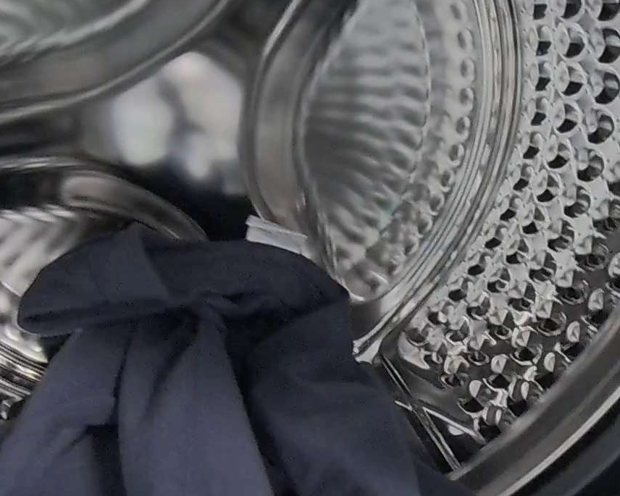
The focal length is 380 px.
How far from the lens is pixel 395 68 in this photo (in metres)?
0.273

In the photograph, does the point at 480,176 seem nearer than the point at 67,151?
No

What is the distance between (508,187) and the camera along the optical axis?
293mm

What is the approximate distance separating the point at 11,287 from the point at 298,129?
24.1 cm

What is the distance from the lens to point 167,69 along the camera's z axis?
8.34 inches

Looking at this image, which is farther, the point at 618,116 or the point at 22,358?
the point at 22,358

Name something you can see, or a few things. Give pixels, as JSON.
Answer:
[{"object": "dark blue garment", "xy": [203, 466]}]

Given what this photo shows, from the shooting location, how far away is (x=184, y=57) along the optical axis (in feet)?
0.693

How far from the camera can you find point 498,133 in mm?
296

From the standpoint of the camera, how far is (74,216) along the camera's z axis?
9.34 inches

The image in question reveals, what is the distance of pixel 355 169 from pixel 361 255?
0.073 m

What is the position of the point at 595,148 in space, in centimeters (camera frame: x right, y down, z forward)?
(18.6, -7.8, 22.0)

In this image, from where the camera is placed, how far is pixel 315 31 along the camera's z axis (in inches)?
8.99

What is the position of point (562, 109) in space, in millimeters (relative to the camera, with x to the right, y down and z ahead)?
(176, -110, 243)

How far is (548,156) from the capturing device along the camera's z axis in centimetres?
25.8

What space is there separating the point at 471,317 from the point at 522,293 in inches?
1.92

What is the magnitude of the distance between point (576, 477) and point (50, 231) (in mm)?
321
